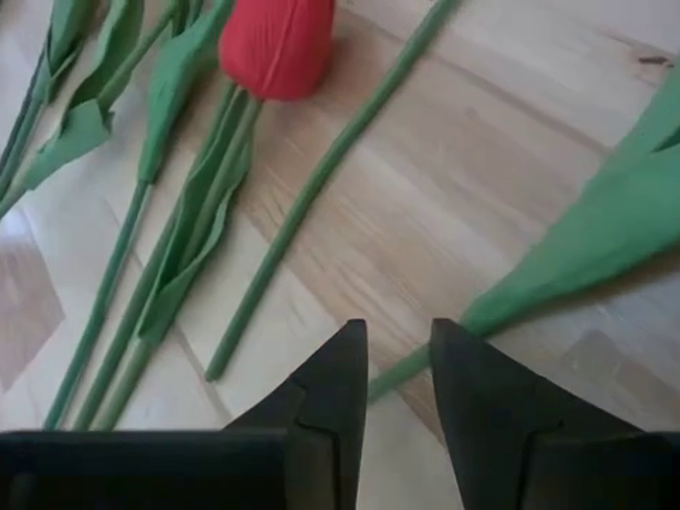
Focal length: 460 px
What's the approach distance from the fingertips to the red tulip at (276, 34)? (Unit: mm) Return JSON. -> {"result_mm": 54}
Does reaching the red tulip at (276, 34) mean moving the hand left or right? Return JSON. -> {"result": "left"}
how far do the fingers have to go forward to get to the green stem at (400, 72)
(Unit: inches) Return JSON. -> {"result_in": 2.3}
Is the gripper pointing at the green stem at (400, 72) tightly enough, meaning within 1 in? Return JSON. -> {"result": false}
